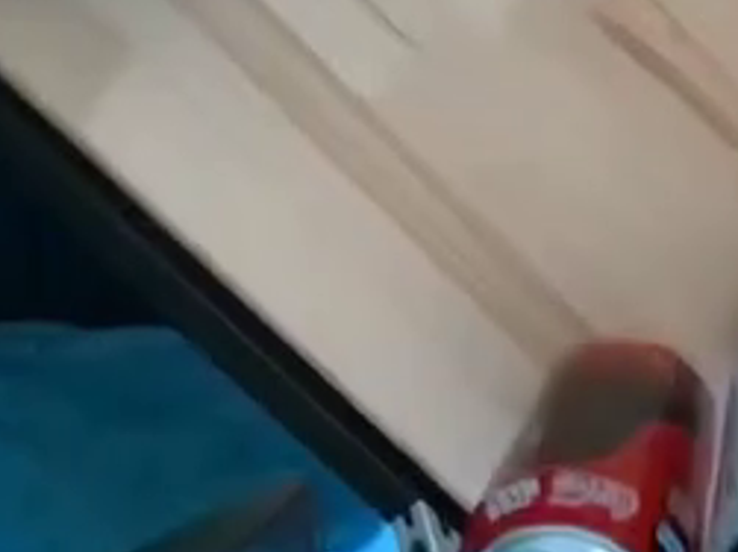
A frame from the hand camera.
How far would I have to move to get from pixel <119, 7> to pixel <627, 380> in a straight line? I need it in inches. I'd say 8.7 in.
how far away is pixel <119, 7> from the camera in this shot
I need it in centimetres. Somewhere near 36.8 cm.
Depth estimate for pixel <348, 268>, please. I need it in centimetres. 36.6 cm, roughly.
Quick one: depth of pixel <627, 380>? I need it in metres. Close to 0.298 m.
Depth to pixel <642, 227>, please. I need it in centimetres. Maybe 31.7 cm.
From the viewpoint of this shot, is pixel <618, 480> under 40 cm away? Yes
